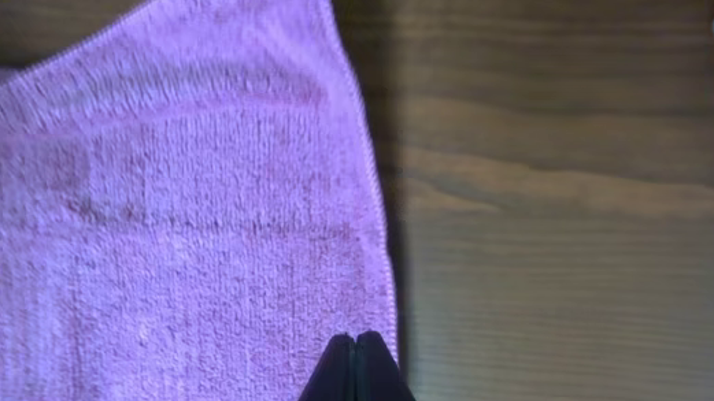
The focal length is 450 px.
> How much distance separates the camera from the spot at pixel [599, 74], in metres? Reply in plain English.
The spot at pixel [599, 74] appears at a camera distance of 0.205 m.
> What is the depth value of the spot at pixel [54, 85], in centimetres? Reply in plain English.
Seen from the camera, the spot at pixel [54, 85] lies at a depth of 22.1 cm.
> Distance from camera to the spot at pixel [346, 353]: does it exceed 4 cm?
Yep
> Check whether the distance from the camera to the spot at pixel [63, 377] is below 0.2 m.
Nope
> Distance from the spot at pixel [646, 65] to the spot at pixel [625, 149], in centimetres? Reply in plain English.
The segment joining the spot at pixel [625, 149] and the spot at pixel [646, 65] has a length of 3.9 cm.
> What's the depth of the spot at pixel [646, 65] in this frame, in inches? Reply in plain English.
The distance between the lens and the spot at pixel [646, 65] is 8.0 in.
